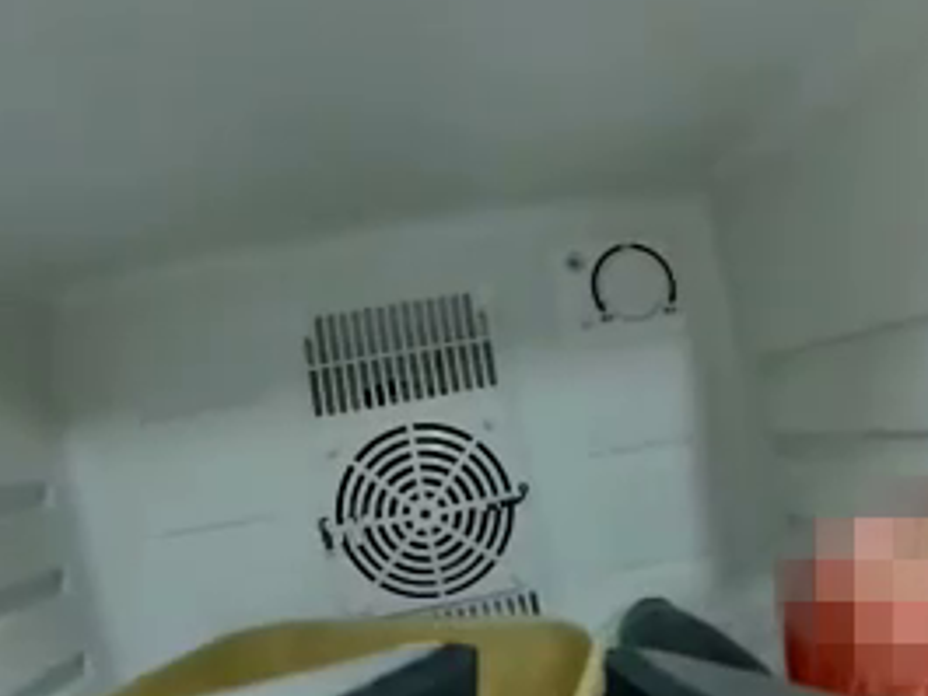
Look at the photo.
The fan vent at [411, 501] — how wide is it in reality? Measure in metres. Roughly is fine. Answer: 0.08 metres
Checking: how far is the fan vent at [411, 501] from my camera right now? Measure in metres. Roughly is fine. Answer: 0.24 metres
